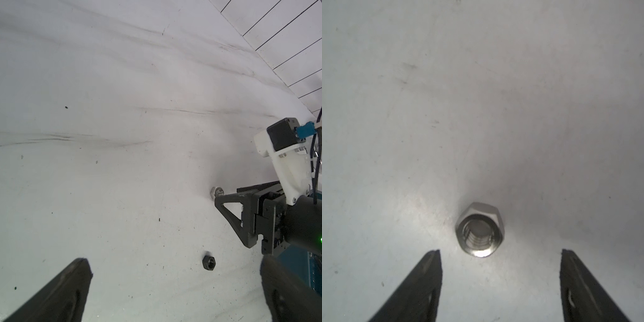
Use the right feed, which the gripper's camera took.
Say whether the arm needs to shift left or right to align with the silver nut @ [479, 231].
Left.
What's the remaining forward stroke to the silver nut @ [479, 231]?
1.3 cm.
